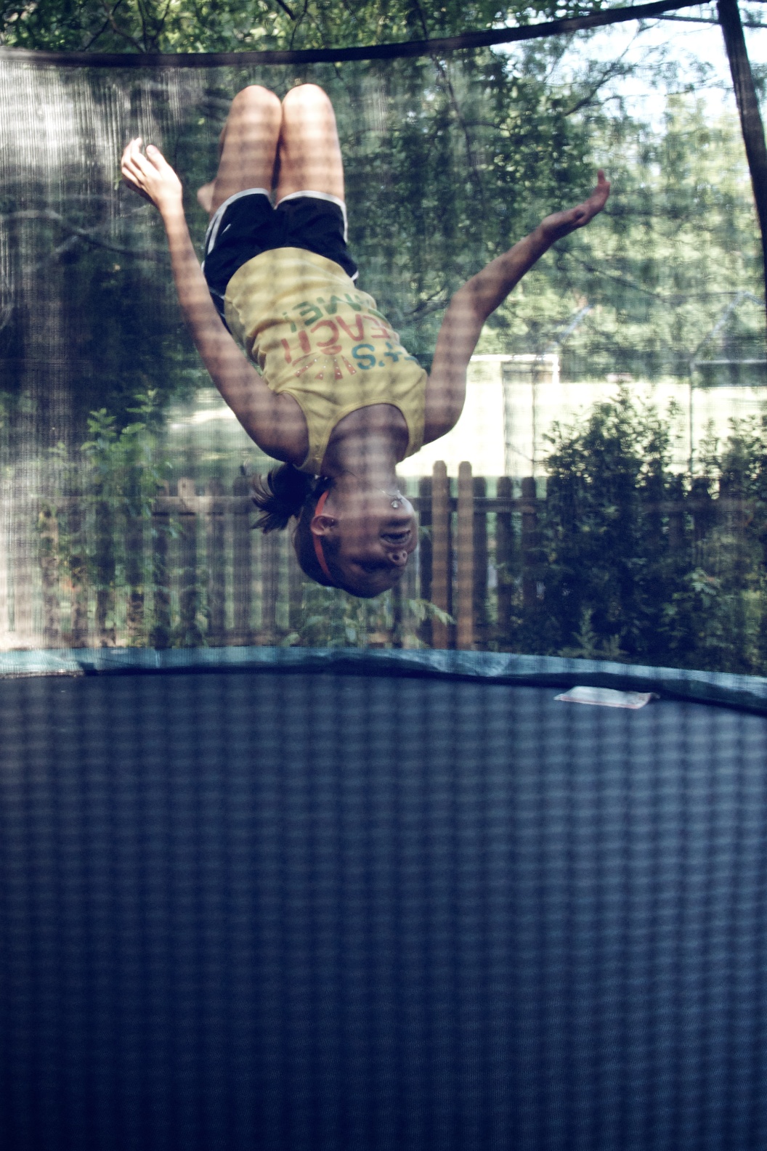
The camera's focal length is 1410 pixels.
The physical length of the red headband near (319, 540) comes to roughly 0.2 m.
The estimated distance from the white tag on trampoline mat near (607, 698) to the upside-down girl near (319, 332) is 1.1 m.
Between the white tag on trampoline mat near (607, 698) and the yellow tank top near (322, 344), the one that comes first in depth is the yellow tank top.
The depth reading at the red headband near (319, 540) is 2.8 m.
